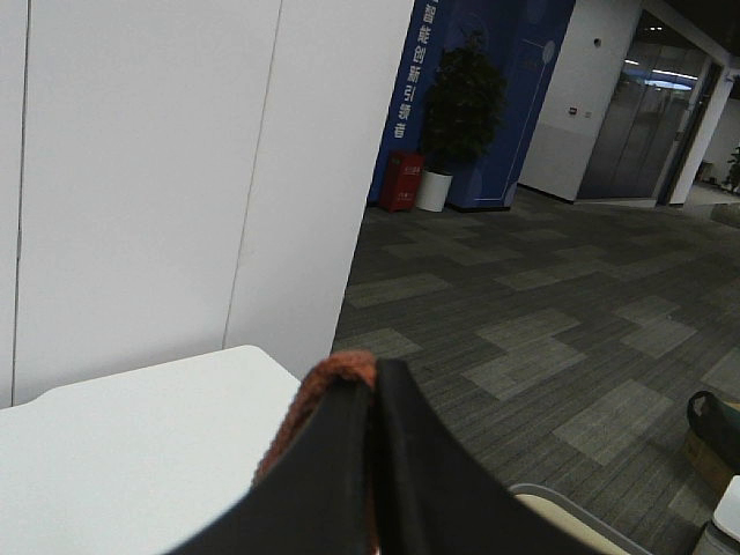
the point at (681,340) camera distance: 13.0ft
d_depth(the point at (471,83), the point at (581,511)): 15.8ft
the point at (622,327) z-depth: 12.9ft
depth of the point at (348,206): 4.6ft
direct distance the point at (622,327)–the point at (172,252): 11.9ft
